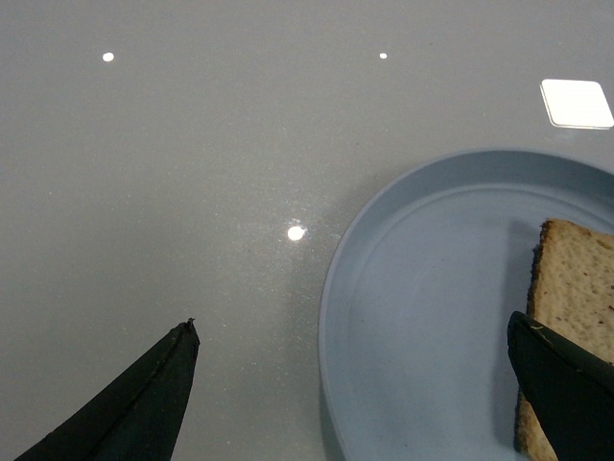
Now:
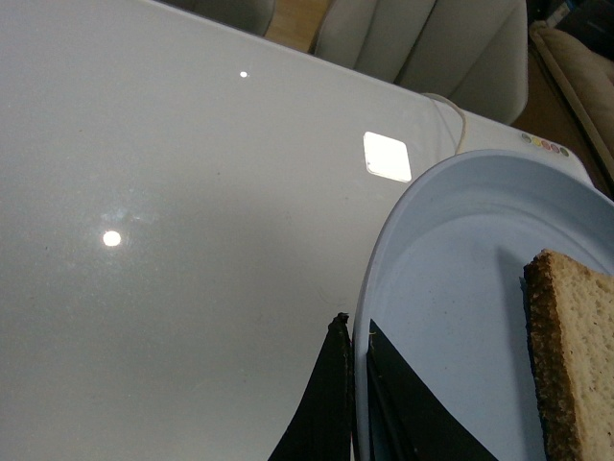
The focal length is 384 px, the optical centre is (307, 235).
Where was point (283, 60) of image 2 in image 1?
out of view
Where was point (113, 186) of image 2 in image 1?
[484, 103]
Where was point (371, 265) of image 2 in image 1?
moved
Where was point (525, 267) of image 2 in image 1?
moved
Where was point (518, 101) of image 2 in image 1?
out of view
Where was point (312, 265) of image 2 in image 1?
out of view
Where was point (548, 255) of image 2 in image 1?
moved
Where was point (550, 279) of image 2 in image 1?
moved
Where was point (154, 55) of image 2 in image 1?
out of view
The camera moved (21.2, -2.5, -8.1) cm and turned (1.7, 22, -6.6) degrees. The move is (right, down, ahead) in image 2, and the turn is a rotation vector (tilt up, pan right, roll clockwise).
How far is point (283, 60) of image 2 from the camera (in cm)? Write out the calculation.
Same point in image 1: out of view, so can't triangulate
Estimated depth ≈ 57.5 cm
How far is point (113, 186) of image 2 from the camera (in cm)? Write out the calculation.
Same point in image 1: (484, 103)
Lens distortion: small
Corrected for the turn = (484, 103) rotated by (-1.7, -22, 6.6) degrees = (336, 139)
Shift in x = 336 − 113 = 223 px
Pixels from centre = 336 − 307 = 29 px
Depth = (focal length × move right − pixels from centre × move ahead) ÷ shift = (384 × 21.2 − 29 × (-8.1)) ÷ 223 = (8140.8 − (-234.9)) ÷ 223 = 8375.7 ÷ 223 = 37.6 cm
